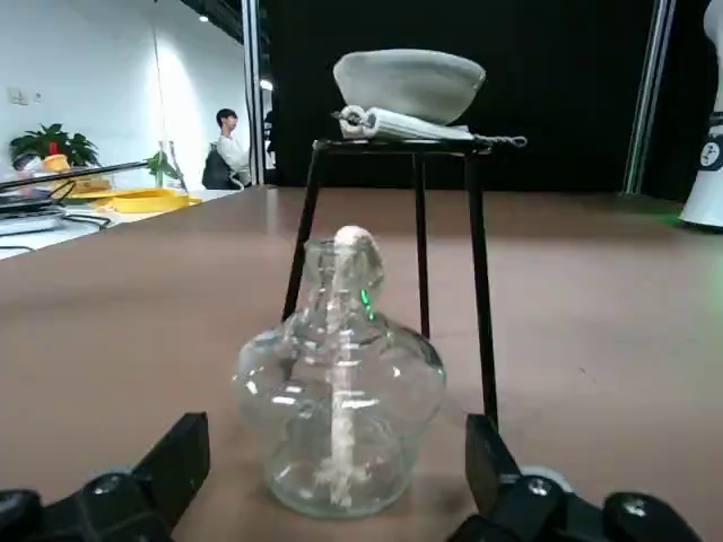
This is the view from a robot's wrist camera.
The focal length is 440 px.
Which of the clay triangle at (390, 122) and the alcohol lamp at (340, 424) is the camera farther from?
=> the clay triangle
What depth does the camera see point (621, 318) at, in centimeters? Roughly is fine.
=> about 33 centimeters
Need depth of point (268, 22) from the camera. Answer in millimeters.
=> about 1255 millimeters
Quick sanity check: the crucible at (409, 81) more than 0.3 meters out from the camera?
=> no
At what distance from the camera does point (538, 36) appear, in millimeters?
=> about 1207 millimeters
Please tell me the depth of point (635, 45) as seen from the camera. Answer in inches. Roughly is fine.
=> about 47 inches
